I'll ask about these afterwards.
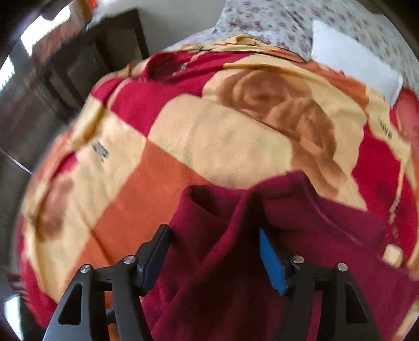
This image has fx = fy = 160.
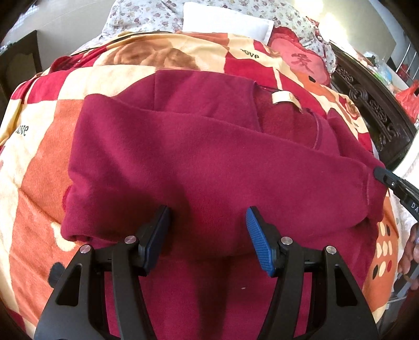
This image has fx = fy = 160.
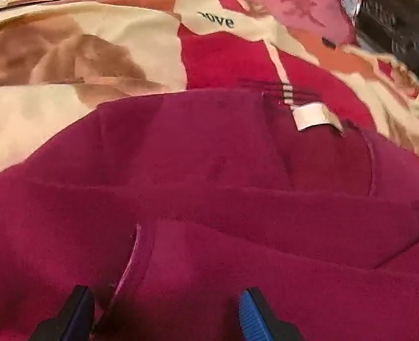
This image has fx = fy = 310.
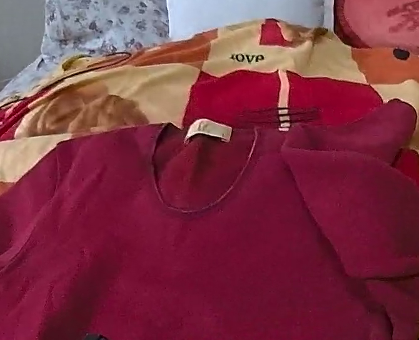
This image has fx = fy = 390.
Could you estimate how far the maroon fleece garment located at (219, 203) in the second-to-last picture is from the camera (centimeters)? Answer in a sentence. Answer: The z-distance from the camera to the maroon fleece garment located at (219, 203) in the second-to-last picture is 16.4 cm.
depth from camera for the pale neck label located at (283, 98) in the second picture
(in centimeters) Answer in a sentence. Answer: The camera depth at the pale neck label located at (283, 98) in the second picture is 16.7 cm.
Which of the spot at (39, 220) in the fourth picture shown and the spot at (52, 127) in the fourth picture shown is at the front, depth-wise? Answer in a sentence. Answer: Of the spot at (39, 220) in the fourth picture shown and the spot at (52, 127) in the fourth picture shown, the camera is closer to the spot at (39, 220) in the fourth picture shown.
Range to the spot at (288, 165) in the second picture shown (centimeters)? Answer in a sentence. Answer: The spot at (288, 165) in the second picture shown sits 14.5 cm from the camera.
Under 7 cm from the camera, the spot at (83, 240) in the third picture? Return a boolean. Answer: False
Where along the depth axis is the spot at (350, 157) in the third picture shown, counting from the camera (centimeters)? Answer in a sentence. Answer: The spot at (350, 157) in the third picture shown is at a depth of 22.1 cm.
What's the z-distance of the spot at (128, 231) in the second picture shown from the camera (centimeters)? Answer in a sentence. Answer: Seen from the camera, the spot at (128, 231) in the second picture shown lies at a depth of 10.1 cm.
